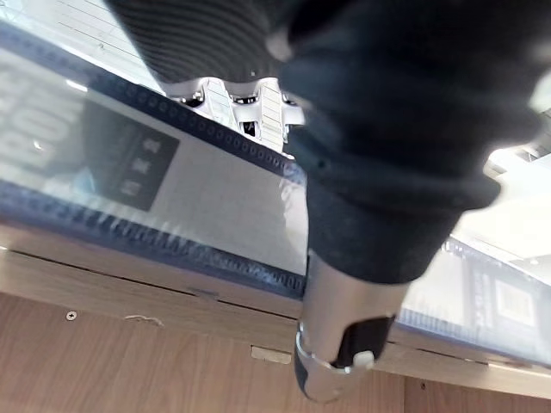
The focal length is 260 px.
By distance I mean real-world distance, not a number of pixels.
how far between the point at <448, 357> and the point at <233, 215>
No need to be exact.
Approx. 21 centimeters.
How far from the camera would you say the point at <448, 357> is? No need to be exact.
Approx. 20 centimeters.
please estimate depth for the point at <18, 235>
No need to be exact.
Approx. 7 centimeters.
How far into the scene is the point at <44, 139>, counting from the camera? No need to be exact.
Approx. 7 centimeters.
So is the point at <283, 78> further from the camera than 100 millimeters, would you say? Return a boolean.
False
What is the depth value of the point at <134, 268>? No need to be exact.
Approx. 9 centimeters.
